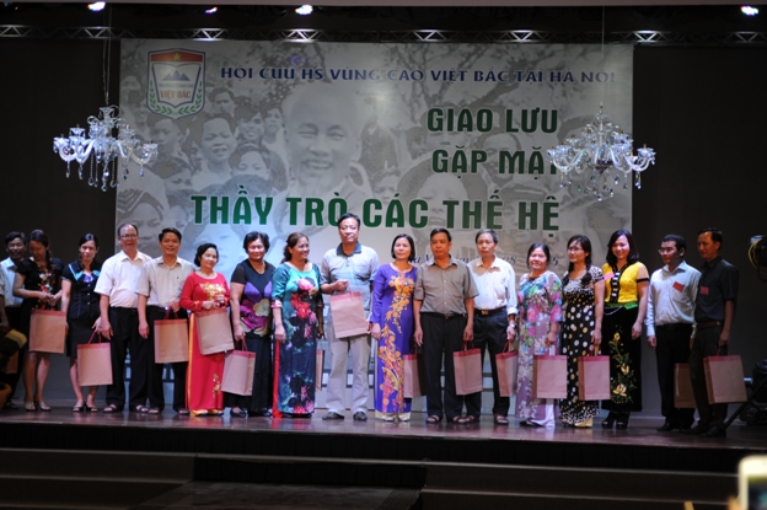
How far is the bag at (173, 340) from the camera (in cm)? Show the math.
Endpoints: (169, 311), (171, 363)
Real size ≈ 45.2 cm
Size in pixels = sqrt((171 - 169)^2 + (363 - 311)^2) = 52 px
Focal length ≈ 1400 px
Depth = focal length * real size / size in pixels = 1400 * 45.2 / 52 = 1216.9 cm
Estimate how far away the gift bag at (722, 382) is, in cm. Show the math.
Endpoints: (725, 355), (725, 403)
Real size ≈ 38.9 cm
Size in pixels = 403 - 355 = 48 px
Depth = focal length * real size / size in pixels = 1400 * 38.9 / 48 = 1134.6 cm
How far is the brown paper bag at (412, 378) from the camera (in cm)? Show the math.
Endpoints: (414, 353), (413, 398)
Real size ≈ 38.9 cm
Size in pixels = sqrt((414 - 413)^2 + (398 - 353)^2) = 45 px
Depth = focal length * real size / size in pixels = 1400 * 38.9 / 45 = 1210.2 cm
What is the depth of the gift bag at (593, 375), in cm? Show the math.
Endpoints: (593, 355), (593, 400)
Real size ≈ 37.7 cm
Size in pixels = 400 - 355 = 45 px
Depth = focal length * real size / size in pixels = 1400 * 37.7 / 45 = 1172.9 cm
